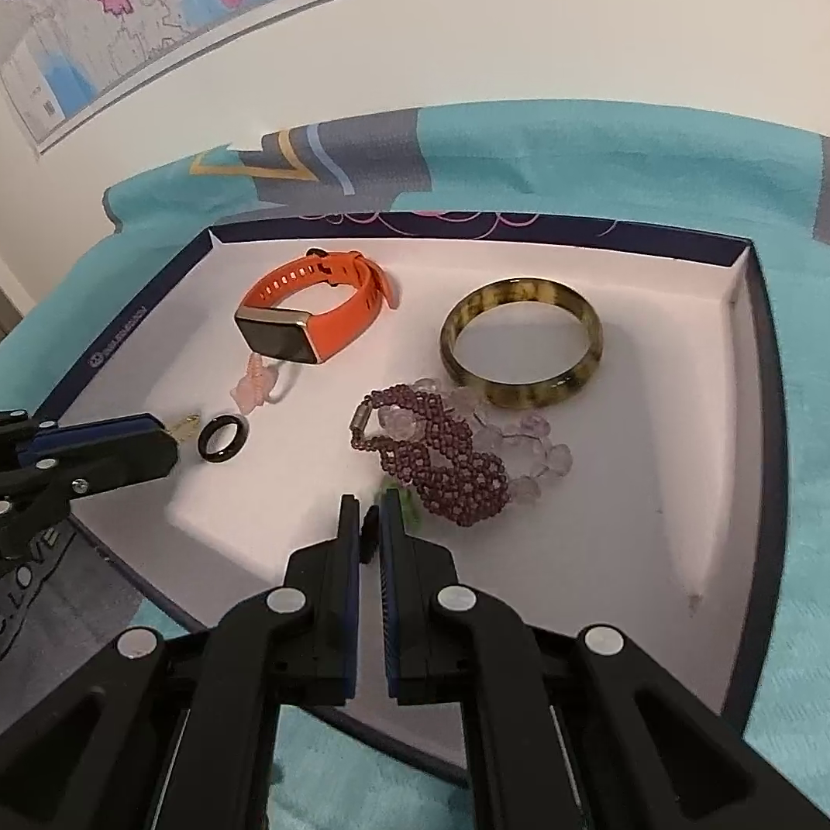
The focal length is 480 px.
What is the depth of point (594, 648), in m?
0.062
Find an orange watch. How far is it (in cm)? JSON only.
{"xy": [294, 335], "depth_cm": 19.2}
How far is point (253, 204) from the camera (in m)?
0.394
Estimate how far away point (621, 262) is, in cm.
16.6
